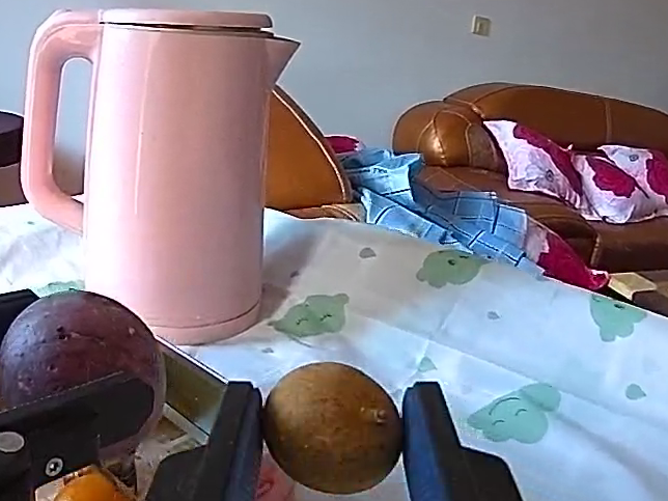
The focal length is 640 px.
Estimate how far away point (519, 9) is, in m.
2.932
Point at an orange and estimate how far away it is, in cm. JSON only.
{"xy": [91, 498], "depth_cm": 23.6}
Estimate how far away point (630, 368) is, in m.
0.393
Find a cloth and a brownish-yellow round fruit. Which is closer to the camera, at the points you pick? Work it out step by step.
Cloth: pixel (633, 422), depth ~ 37.0 cm
Brownish-yellow round fruit: pixel (328, 418), depth ~ 11.3 cm
Compare the depths: 11.3 < 37.0
Closer to the camera: brownish-yellow round fruit
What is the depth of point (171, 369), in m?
0.346
